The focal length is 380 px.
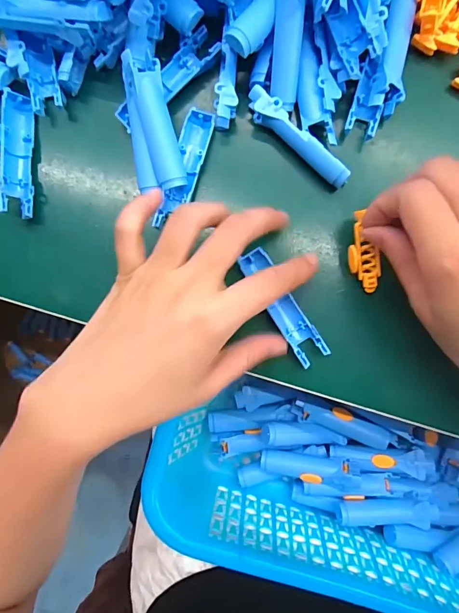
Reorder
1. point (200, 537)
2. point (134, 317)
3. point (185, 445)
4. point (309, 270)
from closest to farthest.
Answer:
1. point (134, 317)
2. point (309, 270)
3. point (200, 537)
4. point (185, 445)

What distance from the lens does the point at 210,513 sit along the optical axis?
0.292 meters

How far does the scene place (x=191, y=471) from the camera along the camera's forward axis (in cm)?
30.8

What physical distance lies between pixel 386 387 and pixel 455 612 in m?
0.168

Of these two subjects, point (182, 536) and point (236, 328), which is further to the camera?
point (182, 536)

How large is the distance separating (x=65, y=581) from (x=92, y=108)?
1087 millimetres

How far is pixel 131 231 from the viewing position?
7.62 inches

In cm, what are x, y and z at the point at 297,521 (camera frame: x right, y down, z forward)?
(5.4, 17.2, 30.3)

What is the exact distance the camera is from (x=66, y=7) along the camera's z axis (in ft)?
0.701

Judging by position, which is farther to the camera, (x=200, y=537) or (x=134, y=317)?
(x=200, y=537)

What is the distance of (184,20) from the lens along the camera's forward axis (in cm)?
22.1

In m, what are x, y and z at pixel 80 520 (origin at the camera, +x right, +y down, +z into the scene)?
(-0.377, 0.541, 0.956)

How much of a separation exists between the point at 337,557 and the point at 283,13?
1.164 ft

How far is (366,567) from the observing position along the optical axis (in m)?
0.274

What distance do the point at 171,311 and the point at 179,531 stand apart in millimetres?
173

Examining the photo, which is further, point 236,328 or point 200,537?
point 200,537

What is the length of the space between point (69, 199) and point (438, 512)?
1.210 feet

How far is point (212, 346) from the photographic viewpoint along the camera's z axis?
0.600ft

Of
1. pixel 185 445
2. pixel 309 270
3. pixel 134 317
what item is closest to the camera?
pixel 134 317

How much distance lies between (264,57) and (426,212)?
0.452 feet

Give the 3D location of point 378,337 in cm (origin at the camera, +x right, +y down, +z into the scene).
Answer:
(9.8, 2.0, 24.8)

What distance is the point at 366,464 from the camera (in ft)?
0.997

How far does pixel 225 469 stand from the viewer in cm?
33.3
